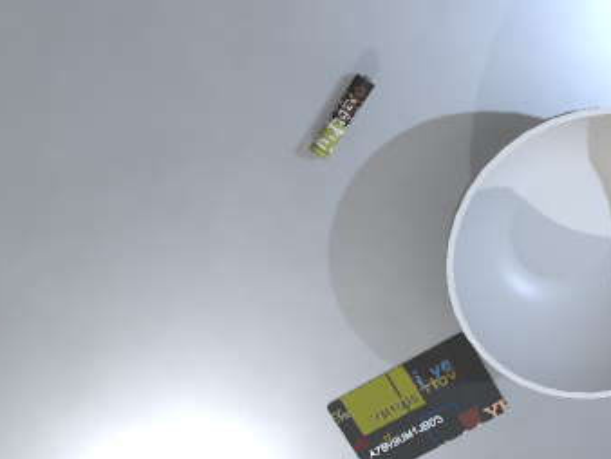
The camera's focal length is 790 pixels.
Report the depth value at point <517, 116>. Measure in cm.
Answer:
About 39.7 cm.
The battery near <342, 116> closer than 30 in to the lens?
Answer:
Yes
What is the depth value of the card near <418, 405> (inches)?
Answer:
17.3 in from the camera.
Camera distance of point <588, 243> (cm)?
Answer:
It's about 41.1 cm away.
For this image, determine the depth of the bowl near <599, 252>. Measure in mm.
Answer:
I'd say 413 mm.
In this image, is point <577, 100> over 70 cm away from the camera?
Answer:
No
